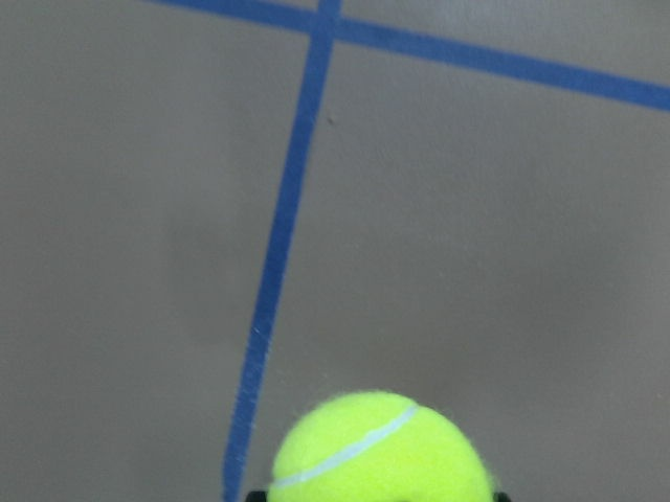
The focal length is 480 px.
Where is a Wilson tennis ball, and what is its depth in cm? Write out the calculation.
Position in the image: (369, 447)
Edges: (282, 446), (471, 446)
Size in the image = 471 - 282 = 189 px
Real size ≈ 5.5 cm
Depth = focal length * real size / size in the image = 480 * 5.5 / 189 = 14.0 cm
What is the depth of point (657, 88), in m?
0.207
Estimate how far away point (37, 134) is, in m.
0.218
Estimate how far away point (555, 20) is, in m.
0.207
